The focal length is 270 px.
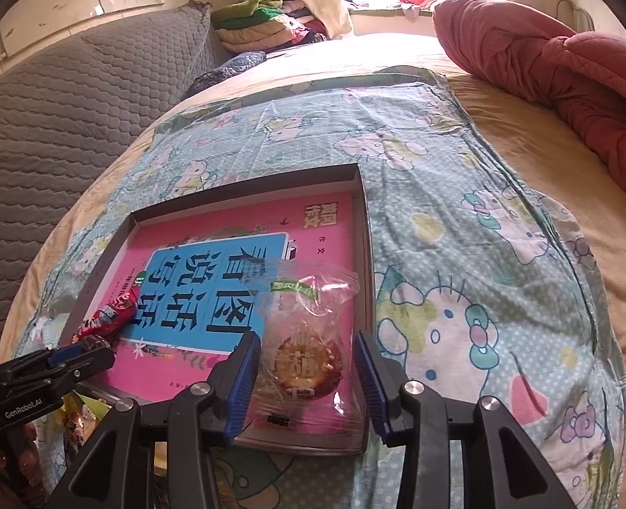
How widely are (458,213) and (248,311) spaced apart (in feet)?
0.64

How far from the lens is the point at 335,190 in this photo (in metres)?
0.25

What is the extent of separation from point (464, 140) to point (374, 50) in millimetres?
764

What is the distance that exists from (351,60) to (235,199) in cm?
70.5

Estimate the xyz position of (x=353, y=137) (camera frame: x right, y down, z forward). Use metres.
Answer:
(0.053, -0.155, 0.327)

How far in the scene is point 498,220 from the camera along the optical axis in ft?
0.63

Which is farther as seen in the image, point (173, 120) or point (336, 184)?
point (173, 120)

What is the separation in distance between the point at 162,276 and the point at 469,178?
331mm

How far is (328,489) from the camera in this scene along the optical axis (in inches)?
3.89

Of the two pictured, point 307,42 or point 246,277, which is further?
point 307,42

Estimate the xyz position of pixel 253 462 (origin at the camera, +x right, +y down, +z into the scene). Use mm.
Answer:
(-34, 119, 116)

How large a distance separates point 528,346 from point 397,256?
12.0 cm

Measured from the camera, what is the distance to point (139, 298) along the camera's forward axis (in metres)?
0.22

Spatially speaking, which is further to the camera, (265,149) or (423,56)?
(423,56)

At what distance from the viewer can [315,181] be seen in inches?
9.74

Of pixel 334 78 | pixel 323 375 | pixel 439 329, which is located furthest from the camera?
pixel 334 78

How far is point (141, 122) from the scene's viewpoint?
0.73 m

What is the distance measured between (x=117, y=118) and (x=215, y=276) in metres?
0.86

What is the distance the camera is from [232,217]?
266 millimetres

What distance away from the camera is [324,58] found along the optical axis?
0.76m

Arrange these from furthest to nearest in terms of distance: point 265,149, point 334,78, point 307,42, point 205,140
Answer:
point 307,42 > point 334,78 > point 205,140 > point 265,149

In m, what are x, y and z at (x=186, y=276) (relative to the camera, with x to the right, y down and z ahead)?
(-0.116, 0.019, 0.224)

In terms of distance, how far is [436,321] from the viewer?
155 millimetres
